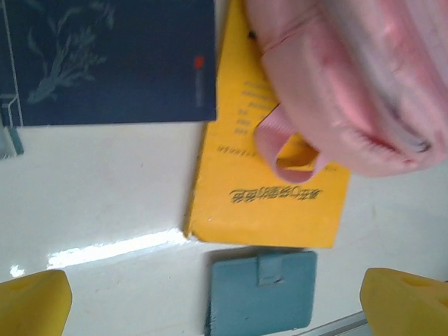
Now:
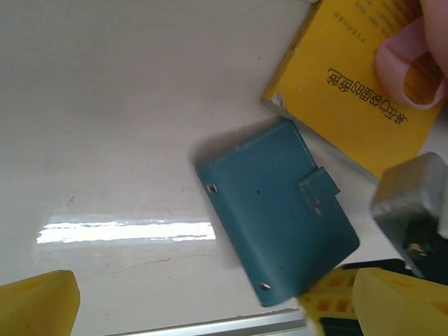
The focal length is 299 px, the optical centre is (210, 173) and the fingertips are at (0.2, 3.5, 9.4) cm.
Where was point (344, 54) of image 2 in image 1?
[240, 174]
